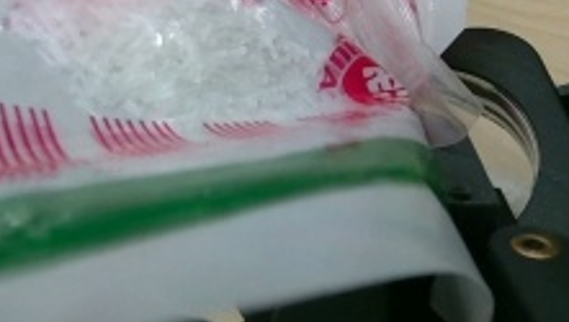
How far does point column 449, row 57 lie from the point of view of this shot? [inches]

4.8

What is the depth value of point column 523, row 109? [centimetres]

9.6

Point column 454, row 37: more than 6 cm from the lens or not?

yes

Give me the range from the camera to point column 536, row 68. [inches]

4.1

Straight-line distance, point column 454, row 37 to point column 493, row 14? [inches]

5.9

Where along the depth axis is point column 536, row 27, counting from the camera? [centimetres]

24.2

